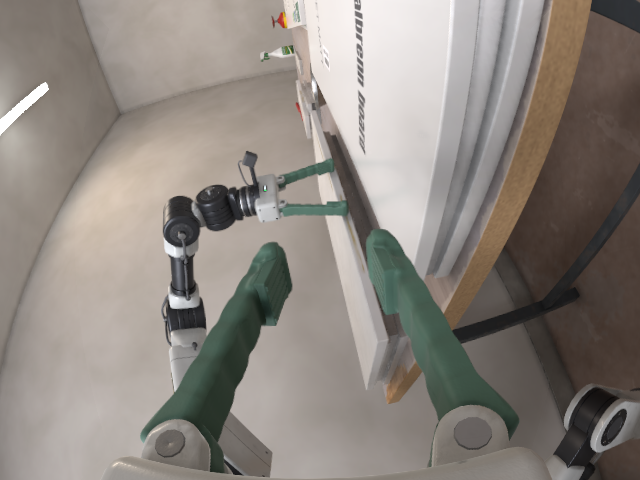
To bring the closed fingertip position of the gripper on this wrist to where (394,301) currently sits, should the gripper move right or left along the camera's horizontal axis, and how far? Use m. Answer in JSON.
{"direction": "right", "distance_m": 0.030}

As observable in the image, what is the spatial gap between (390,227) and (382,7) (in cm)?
21.8

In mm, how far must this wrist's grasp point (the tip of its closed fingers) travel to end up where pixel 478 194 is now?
133

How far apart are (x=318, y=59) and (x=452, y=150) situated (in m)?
0.55

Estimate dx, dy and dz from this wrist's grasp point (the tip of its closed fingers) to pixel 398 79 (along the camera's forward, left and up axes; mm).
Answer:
(37, -56, 137)

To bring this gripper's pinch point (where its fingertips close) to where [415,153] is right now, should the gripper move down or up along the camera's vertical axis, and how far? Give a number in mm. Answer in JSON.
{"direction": "up", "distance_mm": 77}

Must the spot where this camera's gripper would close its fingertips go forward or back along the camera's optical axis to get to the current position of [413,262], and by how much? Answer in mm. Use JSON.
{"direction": "forward", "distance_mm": 95}

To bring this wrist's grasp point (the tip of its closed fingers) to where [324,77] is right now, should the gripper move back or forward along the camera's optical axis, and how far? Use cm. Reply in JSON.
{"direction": "forward", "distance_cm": 40.6}

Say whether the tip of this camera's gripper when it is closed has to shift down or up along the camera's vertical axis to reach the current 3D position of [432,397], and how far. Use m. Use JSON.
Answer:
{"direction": "down", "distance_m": 0.038}

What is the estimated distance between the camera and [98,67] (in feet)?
7.76

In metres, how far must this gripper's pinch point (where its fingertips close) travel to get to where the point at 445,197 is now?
0.10

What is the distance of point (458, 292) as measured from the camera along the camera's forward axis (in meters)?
0.31

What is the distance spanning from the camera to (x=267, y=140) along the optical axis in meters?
2.04

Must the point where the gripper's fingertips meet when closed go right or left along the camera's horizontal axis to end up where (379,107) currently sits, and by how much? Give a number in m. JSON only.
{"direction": "right", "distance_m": 0.053}

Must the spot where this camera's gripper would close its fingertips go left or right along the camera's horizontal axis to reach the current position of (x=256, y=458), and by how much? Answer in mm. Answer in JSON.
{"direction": "left", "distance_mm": 119}

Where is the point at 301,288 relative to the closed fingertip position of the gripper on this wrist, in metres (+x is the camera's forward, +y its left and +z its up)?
(1.094, 0.081, -0.186)

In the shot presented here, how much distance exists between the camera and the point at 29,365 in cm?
104.2

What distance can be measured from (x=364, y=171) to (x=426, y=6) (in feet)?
0.89

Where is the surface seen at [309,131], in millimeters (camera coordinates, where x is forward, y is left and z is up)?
(1263, 44, 458)

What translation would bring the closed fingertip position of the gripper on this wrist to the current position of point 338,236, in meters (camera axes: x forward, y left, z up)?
(0.551, -0.039, 0.021)
